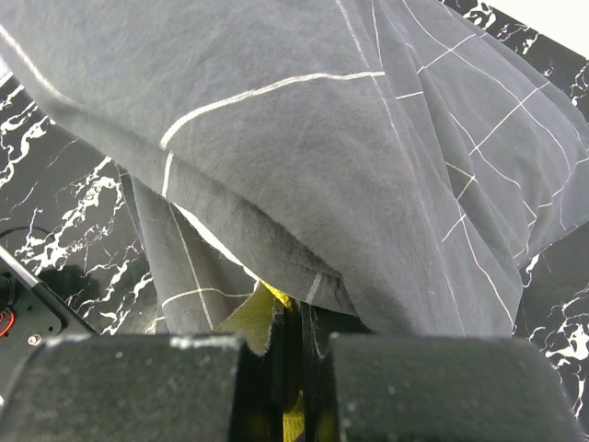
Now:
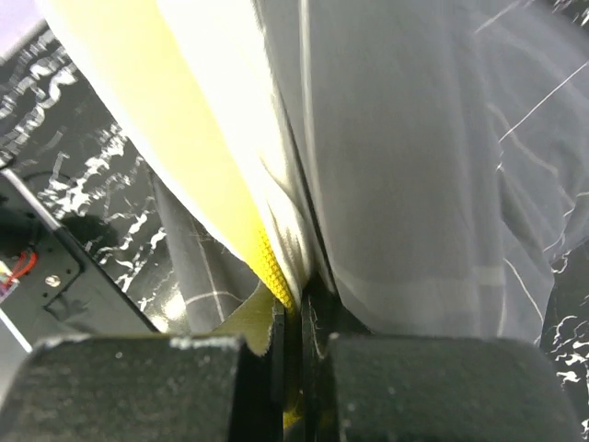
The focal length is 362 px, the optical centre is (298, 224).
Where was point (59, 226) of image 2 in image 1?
[37, 282]
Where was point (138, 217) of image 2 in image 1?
[119, 267]
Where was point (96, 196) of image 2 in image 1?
[74, 249]
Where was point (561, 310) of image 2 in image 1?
[530, 323]
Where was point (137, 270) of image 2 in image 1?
[121, 320]
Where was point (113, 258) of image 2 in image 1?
[96, 310]
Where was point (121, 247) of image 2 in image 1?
[104, 298]
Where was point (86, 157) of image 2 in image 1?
[61, 210]
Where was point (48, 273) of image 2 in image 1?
[29, 333]
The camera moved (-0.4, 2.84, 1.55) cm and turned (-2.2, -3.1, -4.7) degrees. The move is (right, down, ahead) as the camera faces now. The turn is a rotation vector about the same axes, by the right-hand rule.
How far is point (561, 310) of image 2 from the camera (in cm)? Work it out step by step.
Same point in image 1: (530, 323)
Lens distortion: small
Without the rotation = (530, 323) rotated by (2.2, 3.1, 4.7) degrees = (547, 331)
Parallax in y = 331 - 310 = 21 px
Pixels from centre = 331 - 224 = 107 px
Depth = (focal length * move down - pixels from centre * move ahead) / parallax = (362 * 2.84 - 107 * 1.55) / 21 = (1028.08 - 165.85) / 21 = 862.23 / 21 = 41.1 cm
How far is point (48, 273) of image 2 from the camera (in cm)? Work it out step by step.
Same point in image 1: (29, 333)
Lens distortion: small
Without the rotation = (29, 333) rotated by (2.2, 3.1, 4.7) degrees = (54, 294)
Parallax in y = 294 - 273 = 21 px
Pixels from centre = 294 - 224 = 70 px
Depth = (focal length * move down - pixels from centre * move ahead) / parallax = (362 * 2.84 - 70 * 1.55) / 21 = (1028.08 - 108.5) / 21 = 919.58 / 21 = 43.8 cm
